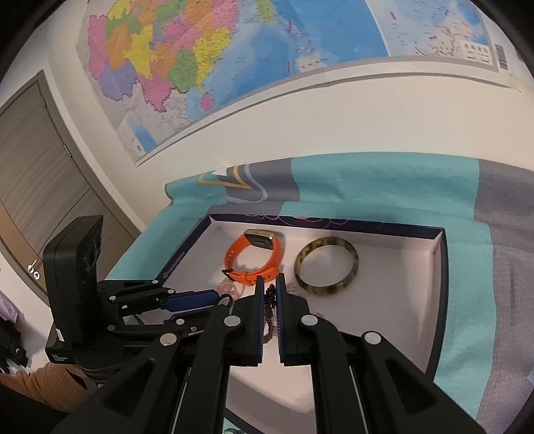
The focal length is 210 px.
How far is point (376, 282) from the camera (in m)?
0.15
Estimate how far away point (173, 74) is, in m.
0.26
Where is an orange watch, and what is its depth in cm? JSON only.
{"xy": [253, 237], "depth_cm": 23.3}
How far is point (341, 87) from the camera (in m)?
0.18
